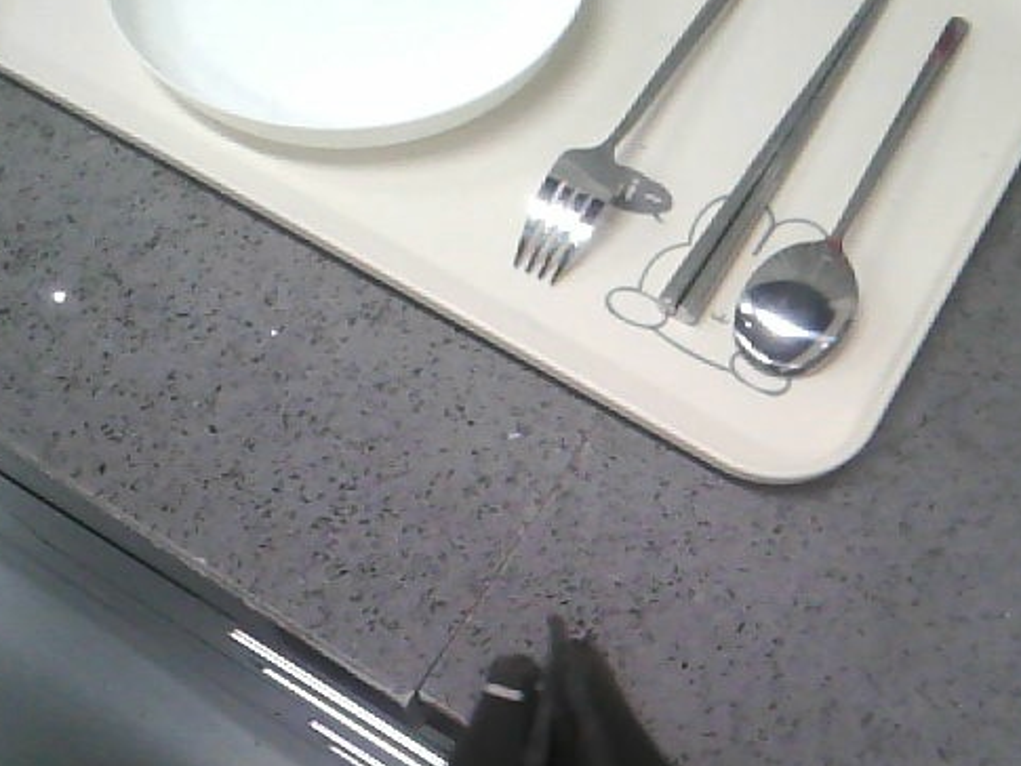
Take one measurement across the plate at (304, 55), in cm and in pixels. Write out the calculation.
Actual size ≈ 14.7 cm
Edge pixels: (139, 56), (546, 56)
Size in the image = 546 - 139 = 407 px
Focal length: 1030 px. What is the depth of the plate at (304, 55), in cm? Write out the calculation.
Distance from the camera = focal length × actual size / size in the image = 1030 × 14.7 / 407 = 37.2 cm
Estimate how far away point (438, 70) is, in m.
0.386
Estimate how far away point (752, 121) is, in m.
0.387
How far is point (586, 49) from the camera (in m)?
0.399
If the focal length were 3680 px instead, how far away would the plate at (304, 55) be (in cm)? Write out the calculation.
Distance from the camera = focal length × actual size / size in the image = 3680 × 14.7 / 407 = 132.9 cm
